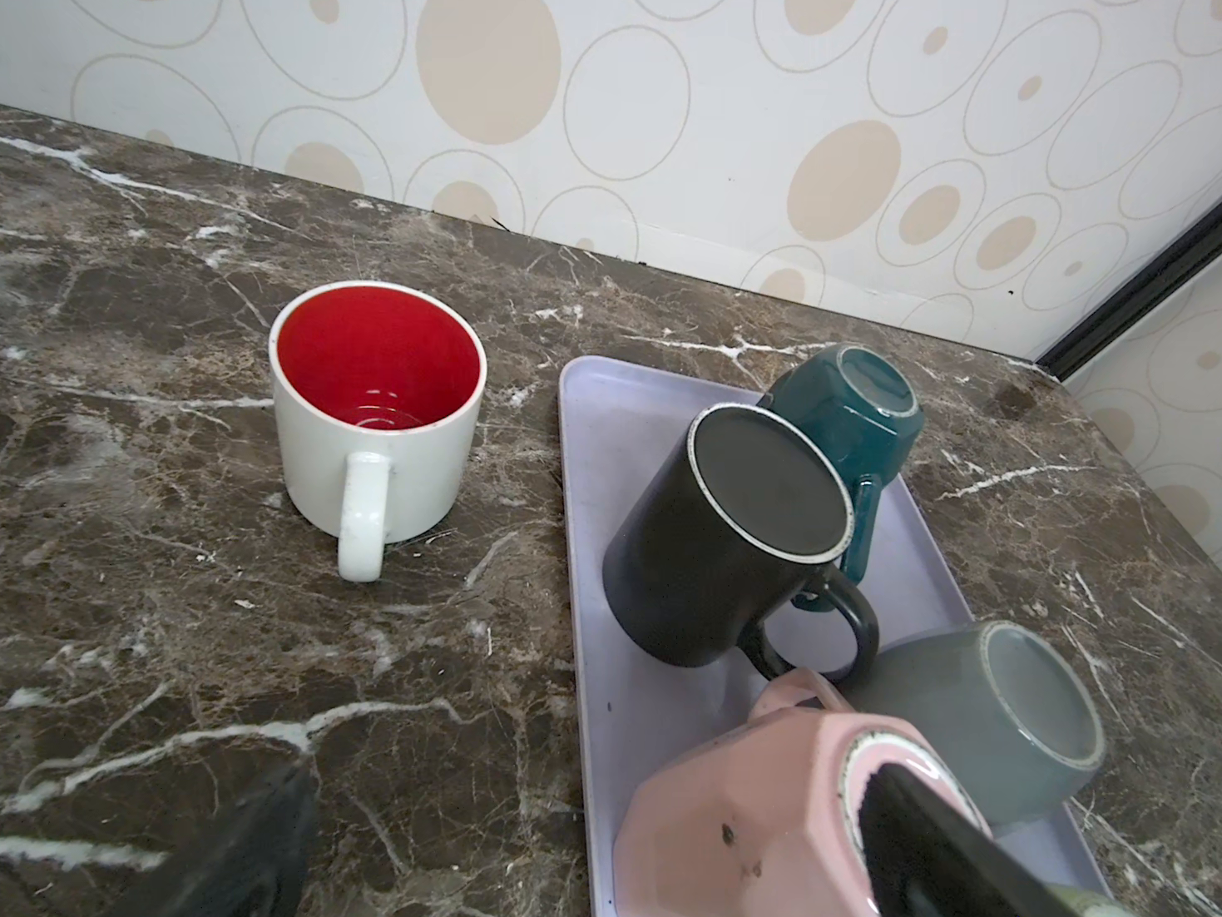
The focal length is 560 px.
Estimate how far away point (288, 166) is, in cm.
43.7
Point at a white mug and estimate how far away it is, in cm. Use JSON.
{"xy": [372, 433], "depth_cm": 20.5}
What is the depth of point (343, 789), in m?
0.208
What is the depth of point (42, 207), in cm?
31.7
